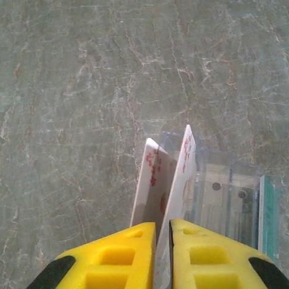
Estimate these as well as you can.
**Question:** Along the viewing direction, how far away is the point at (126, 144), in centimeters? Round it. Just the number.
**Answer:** 25

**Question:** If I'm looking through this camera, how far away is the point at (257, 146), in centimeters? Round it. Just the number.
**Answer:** 23

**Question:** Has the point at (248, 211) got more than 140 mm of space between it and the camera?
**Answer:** Yes.

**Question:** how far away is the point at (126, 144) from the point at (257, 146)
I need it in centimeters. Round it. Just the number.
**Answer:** 13

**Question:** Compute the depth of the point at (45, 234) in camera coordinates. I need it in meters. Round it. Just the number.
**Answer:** 0.23

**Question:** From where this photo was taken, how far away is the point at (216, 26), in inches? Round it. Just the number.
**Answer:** 11

